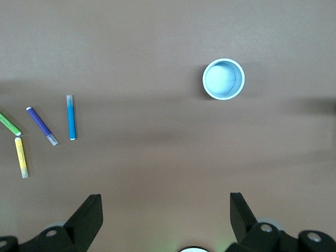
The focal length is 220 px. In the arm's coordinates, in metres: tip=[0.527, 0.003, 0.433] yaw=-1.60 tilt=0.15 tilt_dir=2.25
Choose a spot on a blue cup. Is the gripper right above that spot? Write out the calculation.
Blue cup: at (224, 79)
Going straight down, the gripper lands at: (193, 105)
Gap right in the picture ≈ 0.078 m
Gap up in the picture ≈ 0.069 m
Picture right, in the arm's axes = (cos(yaw), sin(yaw)) = (cos(-1.60), sin(-1.60)) = (-0.029, -1.000)
Picture up, in the arm's axes = (-sin(yaw), cos(yaw)) = (1.000, -0.029)
Move = gap right · picture right + gap up · picture up = 0.078 · (-0.029, -1.000) + 0.069 · (1.000, -0.029) = (0.067, -0.080) m
Target = tip + move = (0.527, 0.003) + (0.067, -0.080) = (0.594, -0.077) m
Distance to move = √(0.067² + (-0.080)²) = 0.104 m
Lined up (within 0.02 m)? 0.104 ≥ 0.02, so no
